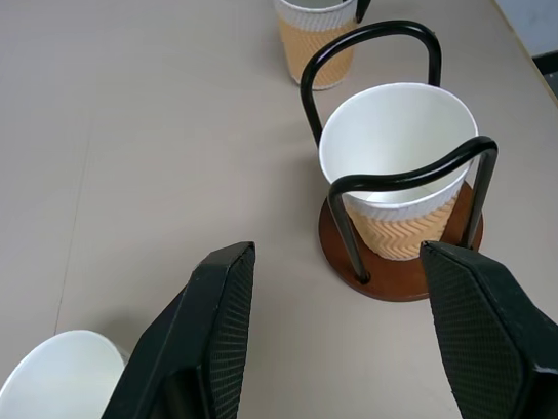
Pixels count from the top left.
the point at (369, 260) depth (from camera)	10.4in.
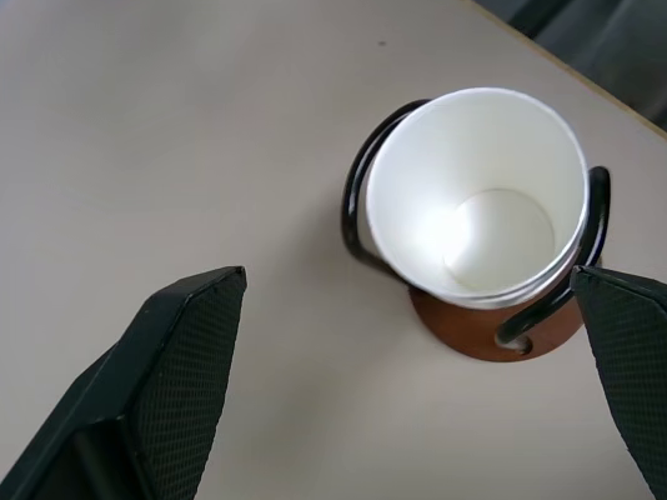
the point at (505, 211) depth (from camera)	10.3in.
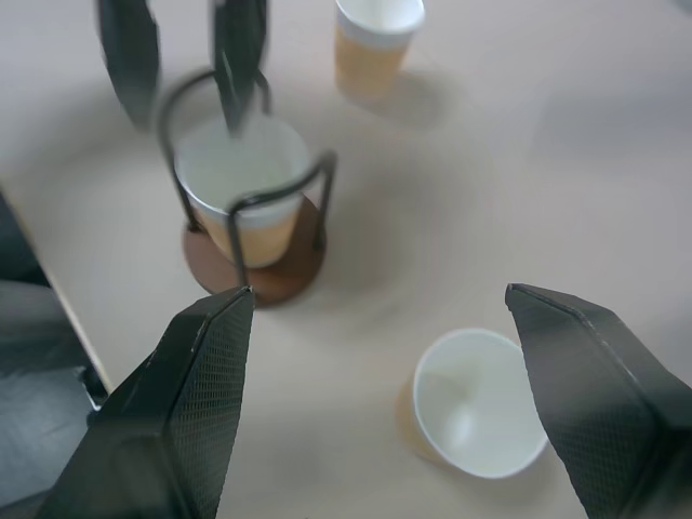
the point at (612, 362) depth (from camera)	2.6in.
